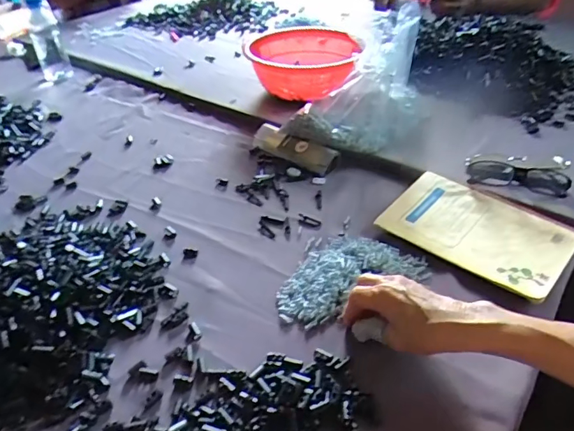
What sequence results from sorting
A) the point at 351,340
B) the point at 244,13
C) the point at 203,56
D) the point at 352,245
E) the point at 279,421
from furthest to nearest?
the point at 244,13
the point at 203,56
the point at 352,245
the point at 351,340
the point at 279,421

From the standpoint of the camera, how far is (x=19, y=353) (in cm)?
42.7

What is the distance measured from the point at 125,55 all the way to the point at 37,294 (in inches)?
34.37

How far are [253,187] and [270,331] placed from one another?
0.263 metres

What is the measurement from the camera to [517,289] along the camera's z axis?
489 millimetres

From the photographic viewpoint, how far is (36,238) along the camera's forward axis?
592 mm

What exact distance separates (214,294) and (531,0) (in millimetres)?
1445

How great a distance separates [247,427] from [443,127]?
569 millimetres

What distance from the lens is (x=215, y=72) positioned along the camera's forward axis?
1049 millimetres

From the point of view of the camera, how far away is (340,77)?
0.812 m

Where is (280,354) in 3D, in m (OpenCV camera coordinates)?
(-0.006, 0.136, 0.444)

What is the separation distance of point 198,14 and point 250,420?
4.239ft

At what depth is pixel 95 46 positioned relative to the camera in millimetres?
1260

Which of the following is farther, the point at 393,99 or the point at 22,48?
the point at 22,48

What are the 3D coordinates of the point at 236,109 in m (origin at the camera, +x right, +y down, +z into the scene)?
(-0.100, -0.208, 0.893)

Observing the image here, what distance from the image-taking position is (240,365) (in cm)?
43.8

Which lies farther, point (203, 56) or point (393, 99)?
point (203, 56)

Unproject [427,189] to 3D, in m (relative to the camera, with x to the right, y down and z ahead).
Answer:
(0.194, -0.036, 0.626)

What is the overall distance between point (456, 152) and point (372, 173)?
16.2 cm

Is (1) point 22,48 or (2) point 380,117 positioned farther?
(1) point 22,48

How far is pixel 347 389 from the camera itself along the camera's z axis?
41.3 centimetres

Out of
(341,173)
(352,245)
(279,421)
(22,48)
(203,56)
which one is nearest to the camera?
(279,421)

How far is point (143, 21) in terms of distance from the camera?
1.412 meters
